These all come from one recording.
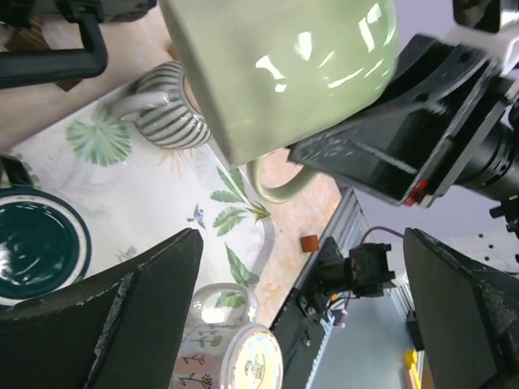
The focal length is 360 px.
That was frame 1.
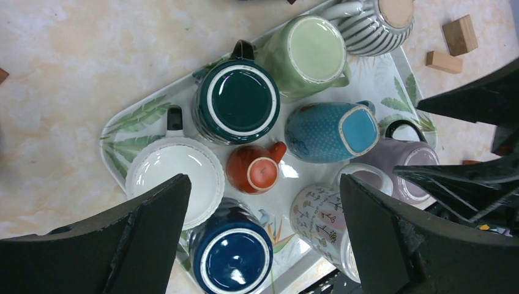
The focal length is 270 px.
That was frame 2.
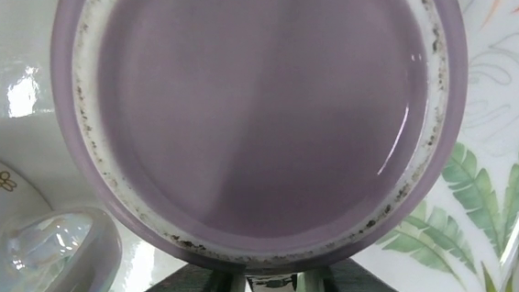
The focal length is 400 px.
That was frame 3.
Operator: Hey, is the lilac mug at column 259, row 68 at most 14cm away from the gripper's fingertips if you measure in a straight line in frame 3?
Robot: yes
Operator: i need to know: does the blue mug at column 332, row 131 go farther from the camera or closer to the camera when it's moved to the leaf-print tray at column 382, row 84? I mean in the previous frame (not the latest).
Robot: farther
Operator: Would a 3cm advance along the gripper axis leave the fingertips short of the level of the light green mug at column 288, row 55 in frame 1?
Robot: yes
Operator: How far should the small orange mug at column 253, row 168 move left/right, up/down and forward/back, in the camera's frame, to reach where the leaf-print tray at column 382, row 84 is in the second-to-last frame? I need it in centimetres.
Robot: 20.4cm to the right, 12.5cm up, 13.1cm forward
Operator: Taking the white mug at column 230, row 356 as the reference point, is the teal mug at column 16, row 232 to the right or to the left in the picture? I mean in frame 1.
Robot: left
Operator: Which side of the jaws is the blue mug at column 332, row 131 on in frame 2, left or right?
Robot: right
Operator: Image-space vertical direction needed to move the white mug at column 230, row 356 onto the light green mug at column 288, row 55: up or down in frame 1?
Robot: up
